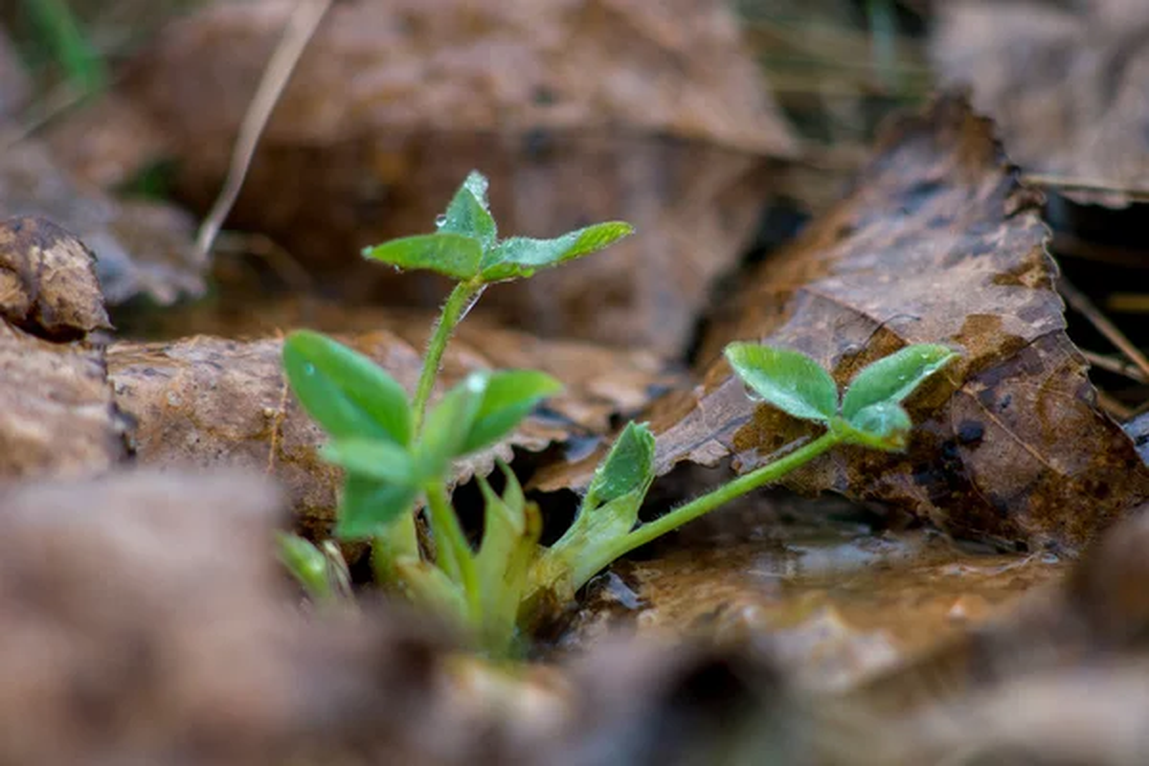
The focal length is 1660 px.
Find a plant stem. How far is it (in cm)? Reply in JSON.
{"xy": [429, 370], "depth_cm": 15.4}
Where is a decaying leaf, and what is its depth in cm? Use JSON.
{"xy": [284, 439], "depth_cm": 16.5}
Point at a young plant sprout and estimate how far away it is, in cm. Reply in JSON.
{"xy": [493, 408], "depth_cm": 13.7}
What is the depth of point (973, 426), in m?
0.163
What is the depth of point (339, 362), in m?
0.137
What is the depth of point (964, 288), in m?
0.174
